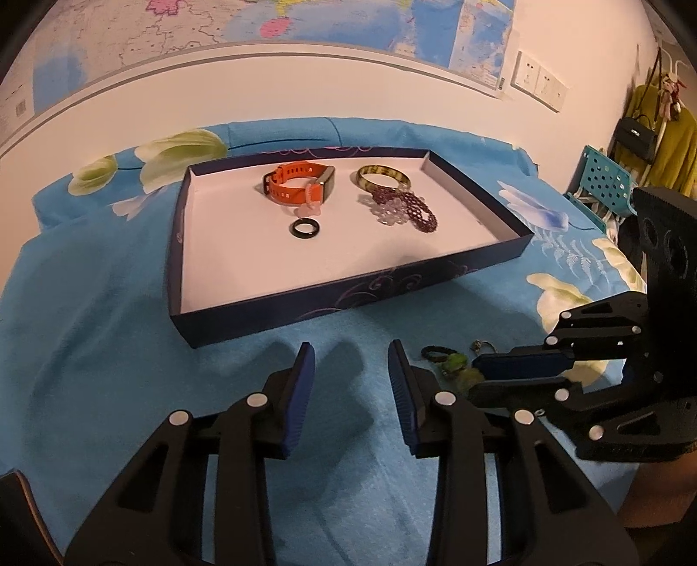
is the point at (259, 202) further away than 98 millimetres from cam yes
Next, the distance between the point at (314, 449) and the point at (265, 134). Around 334 millimetres, point to point.
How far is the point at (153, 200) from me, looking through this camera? That's 212 millimetres.
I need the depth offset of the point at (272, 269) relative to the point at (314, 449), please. The point at (272, 269) is 70 millimetres farther back.
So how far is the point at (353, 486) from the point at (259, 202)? Straight line: 228 millimetres.
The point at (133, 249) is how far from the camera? 168 millimetres or so.
